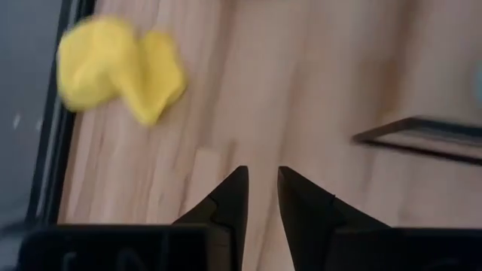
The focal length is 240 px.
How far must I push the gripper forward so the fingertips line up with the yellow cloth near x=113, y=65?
29.1 centimeters
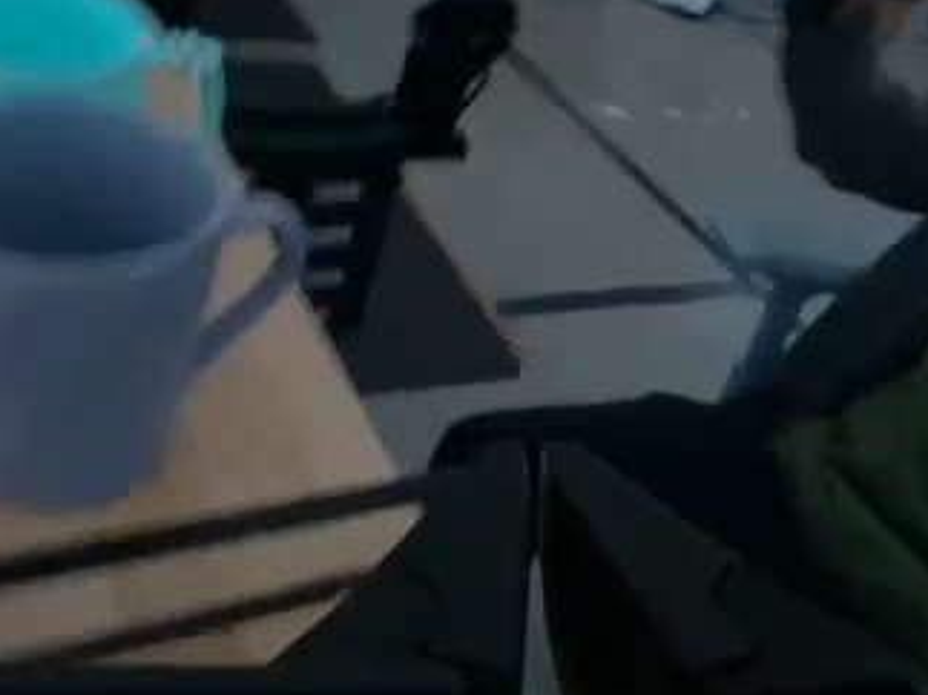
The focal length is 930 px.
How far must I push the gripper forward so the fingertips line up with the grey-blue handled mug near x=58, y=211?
18.1 centimeters
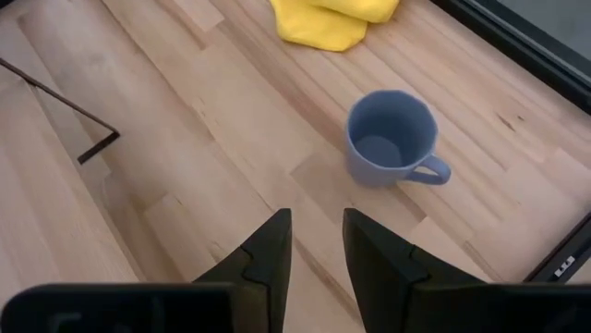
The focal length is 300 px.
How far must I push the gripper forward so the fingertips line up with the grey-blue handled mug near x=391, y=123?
25.3 centimeters
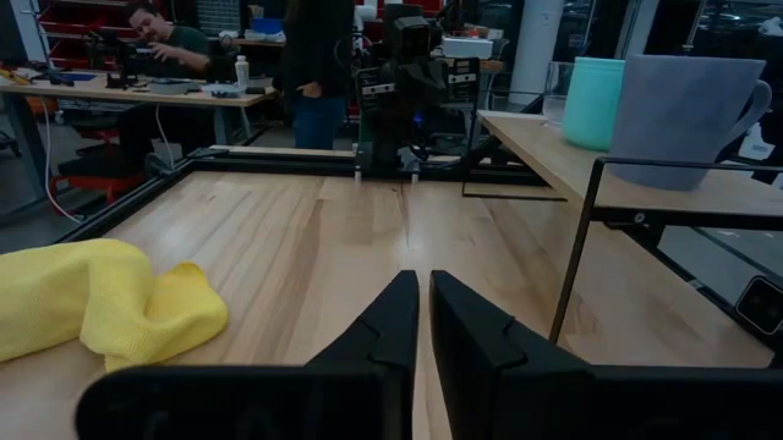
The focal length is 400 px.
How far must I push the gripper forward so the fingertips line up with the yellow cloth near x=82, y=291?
19.0 centimeters
